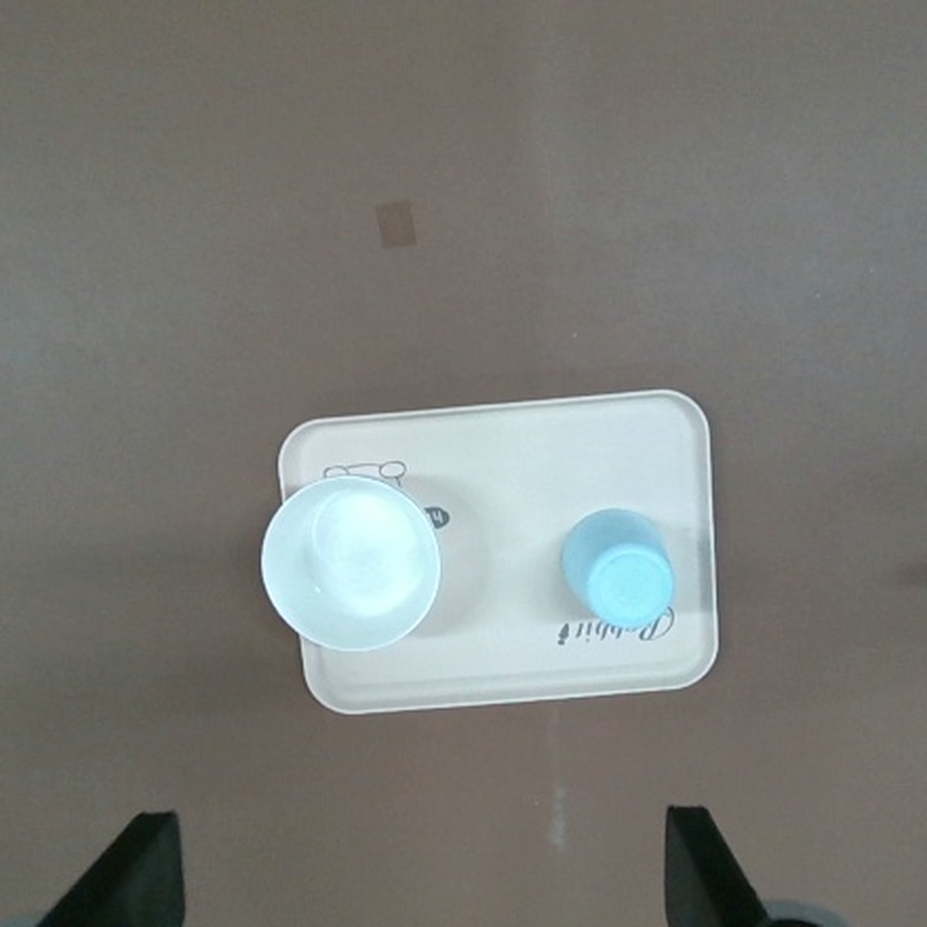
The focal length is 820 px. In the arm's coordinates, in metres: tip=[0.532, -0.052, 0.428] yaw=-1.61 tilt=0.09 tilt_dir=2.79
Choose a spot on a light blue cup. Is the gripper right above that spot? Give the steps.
Light blue cup: at (614, 559)
Spot straight below the gripper: (481, 494)
Offset right in the image ≈ 0.083 m
Offset up in the image ≈ -0.028 m
Image right, in the arm's axes = (cos(yaw), sin(yaw)) = (cos(-1.61), sin(-1.61)) = (-0.039, -0.999)
Image up, in the arm's axes = (-sin(yaw), cos(yaw)) = (0.999, -0.039)
Move = offset right × image right + offset up × image up = 0.083 × (-0.039, -0.999) + (-0.028) × (0.999, -0.039) = (-0.031, -0.082) m
Goal = tip + move = (0.532, -0.052) + (-0.031, -0.082) = (0.501, -0.134) m
Distance to move = √((-0.031)² + (-0.082)²) = 0.088 m
Lined up (within 0.02 m)? 0.088 ≥ 0.02, so no
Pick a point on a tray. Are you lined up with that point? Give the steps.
Tray: at (502, 475)
Spot straight below the gripper: (481, 494)
Offset right in the image ≈ 0.014 m
Offset up in the image ≈ 0.014 m
Image right, in the arm's axes = (cos(yaw), sin(yaw)) = (cos(-1.61), sin(-1.61)) = (-0.039, -0.999)
Image up, in the arm's axes = (-sin(yaw), cos(yaw)) = (0.999, -0.039)
Move = offset right × image right + offset up × image up = 0.014 × (-0.039, -0.999) + 0.014 × (0.999, -0.039) = (0.013, -0.015) m
Goal = tip + move = (0.532, -0.052) + (0.013, -0.015) = (0.545, -0.067) m
Distance to move = √(0.013² + (-0.015)²) = 0.01985 m
Lined up (within 0.02 m)? 0.01985 < 0.02, so yes
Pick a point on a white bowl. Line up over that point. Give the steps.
White bowl: at (352, 548)
Spot straight below the gripper: (481, 494)
Offset right in the image ≈ -0.092 m
Offset up in the image ≈ -0.035 m
Image right, in the arm's axes = (cos(yaw), sin(yaw)) = (cos(-1.61), sin(-1.61)) = (-0.039, -0.999)
Image up, in the arm's axes = (-sin(yaw), cos(yaw)) = (0.999, -0.039)
Move = offset right × image right + offset up × image up = -0.092 × (-0.039, -0.999) + (-0.035) × (0.999, -0.039) = (-0.031, 0.093) m
Goal = tip + move = (0.532, -0.052) + (-0.031, 0.093) = (0.501, 0.041) m
Distance to move = √((-0.031)² + 0.093²) = 0.098 m
Lined up before moving (within 0.02 m)? 0.098 ≥ 0.02, so no
